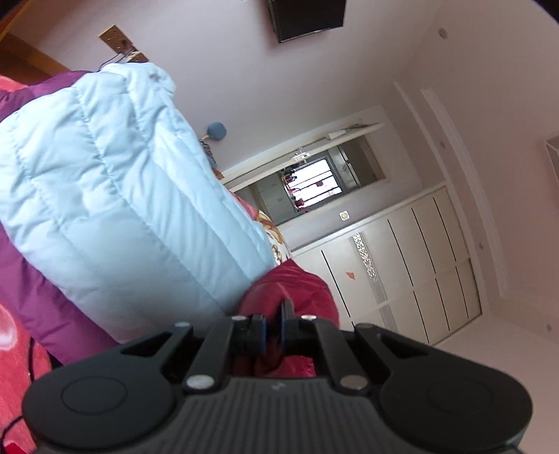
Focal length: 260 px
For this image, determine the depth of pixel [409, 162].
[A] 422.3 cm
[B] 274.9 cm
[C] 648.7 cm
B
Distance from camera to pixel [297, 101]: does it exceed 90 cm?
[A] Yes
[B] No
A
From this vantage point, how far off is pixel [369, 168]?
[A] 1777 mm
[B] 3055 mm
B
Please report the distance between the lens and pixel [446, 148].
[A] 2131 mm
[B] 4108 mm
A
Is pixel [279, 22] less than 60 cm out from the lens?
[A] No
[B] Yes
A
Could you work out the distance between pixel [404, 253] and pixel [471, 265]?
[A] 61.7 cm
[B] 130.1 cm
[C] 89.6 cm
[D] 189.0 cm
C
